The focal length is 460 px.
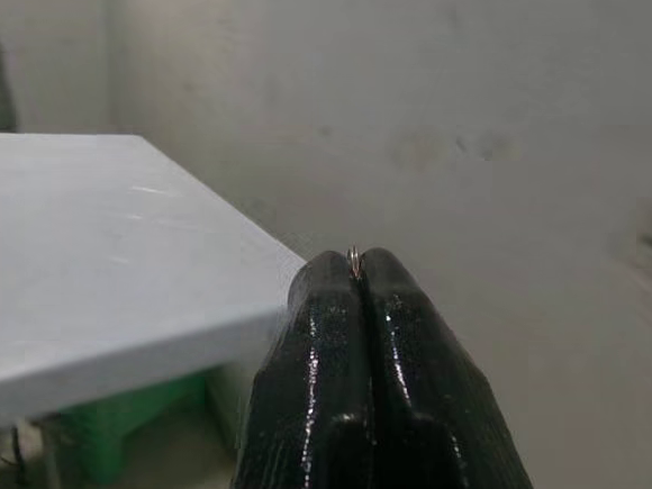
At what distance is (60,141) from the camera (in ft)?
2.91

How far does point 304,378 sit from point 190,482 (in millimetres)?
1075

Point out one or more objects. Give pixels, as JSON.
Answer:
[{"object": "thin metal key ring", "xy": [355, 257]}]

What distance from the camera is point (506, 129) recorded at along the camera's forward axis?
0.41 metres

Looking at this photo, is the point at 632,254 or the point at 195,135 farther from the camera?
the point at 195,135

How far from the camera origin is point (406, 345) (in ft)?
0.21

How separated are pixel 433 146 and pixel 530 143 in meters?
0.11

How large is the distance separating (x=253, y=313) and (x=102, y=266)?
16.0 centimetres

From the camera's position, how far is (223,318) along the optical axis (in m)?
0.39

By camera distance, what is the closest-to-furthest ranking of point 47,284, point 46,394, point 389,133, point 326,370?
point 326,370 < point 46,394 < point 47,284 < point 389,133

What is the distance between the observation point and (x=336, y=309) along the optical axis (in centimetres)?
7.1

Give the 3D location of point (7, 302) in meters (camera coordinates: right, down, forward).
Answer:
(-0.257, 0.047, 0.358)

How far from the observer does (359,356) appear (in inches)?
2.56

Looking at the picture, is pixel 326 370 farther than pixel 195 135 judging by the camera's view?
No

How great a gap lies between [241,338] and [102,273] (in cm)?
14.7

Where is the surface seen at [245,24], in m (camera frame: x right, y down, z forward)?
(-0.144, -0.395, 0.810)

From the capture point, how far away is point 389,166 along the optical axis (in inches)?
21.15

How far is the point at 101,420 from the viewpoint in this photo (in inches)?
34.39
